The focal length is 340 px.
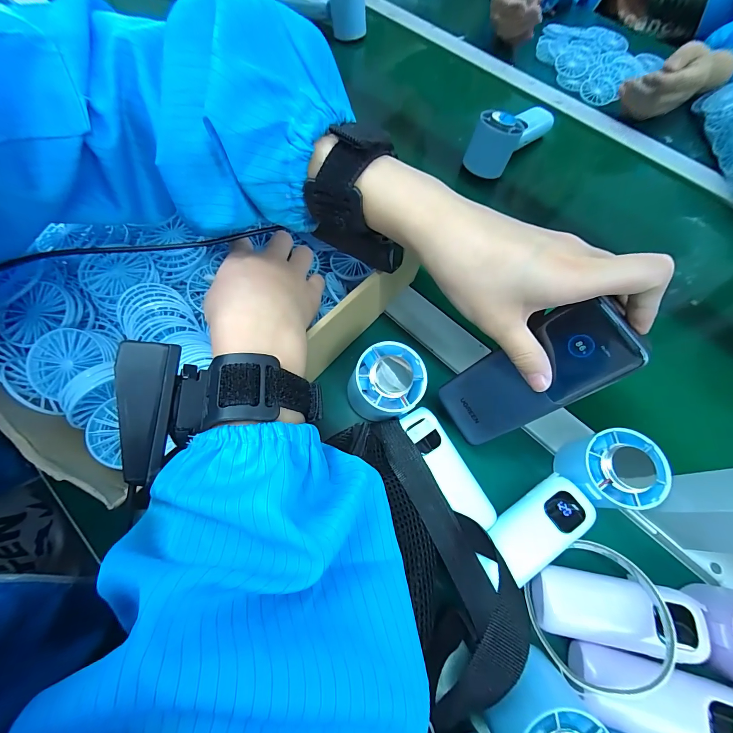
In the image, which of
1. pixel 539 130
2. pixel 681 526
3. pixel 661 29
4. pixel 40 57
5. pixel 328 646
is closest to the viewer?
pixel 328 646

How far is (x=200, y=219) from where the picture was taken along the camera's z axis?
8.36 inches

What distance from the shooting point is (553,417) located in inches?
11.66

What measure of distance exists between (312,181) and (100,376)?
0.614 ft

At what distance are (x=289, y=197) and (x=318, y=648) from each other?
21.5 centimetres

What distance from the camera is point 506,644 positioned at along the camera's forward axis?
0.180 m

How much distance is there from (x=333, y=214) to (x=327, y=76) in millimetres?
69

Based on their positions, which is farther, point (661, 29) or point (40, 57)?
point (661, 29)

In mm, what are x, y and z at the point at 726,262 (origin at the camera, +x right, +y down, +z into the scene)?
(505, -147, 476)

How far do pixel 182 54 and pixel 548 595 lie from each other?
0.386 m

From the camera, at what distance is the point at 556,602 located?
0.231 m

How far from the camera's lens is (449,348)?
0.327 m

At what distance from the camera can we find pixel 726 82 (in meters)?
0.496

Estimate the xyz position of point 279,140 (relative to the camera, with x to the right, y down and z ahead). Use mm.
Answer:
(-45, -116, 175)

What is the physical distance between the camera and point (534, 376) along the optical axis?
209 mm

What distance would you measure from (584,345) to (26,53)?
0.321 meters

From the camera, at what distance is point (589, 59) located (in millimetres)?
562

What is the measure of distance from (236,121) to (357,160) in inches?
2.36

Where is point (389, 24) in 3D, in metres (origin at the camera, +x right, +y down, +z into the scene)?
(0.041, -0.601, 0.595)

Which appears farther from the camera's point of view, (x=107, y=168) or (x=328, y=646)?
(x=107, y=168)

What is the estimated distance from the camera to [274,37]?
0.161m

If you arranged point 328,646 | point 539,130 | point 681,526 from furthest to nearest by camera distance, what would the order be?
point 539,130
point 681,526
point 328,646

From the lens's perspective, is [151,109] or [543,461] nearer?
[151,109]
